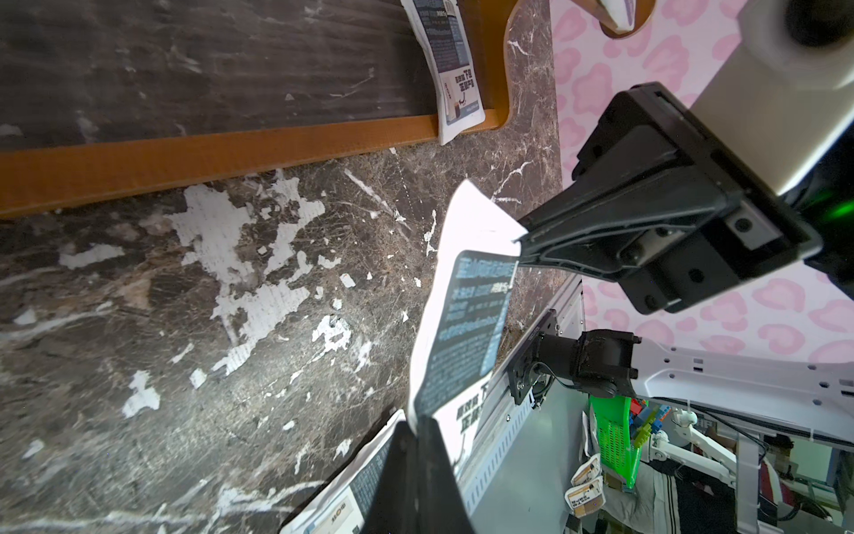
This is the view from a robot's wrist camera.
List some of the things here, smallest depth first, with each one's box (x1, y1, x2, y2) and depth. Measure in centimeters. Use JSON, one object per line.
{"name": "brown wooden tray", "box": [0, 0, 521, 218], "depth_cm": 12.0}
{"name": "green plastic basket", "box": [590, 396, 641, 489], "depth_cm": 72.8}

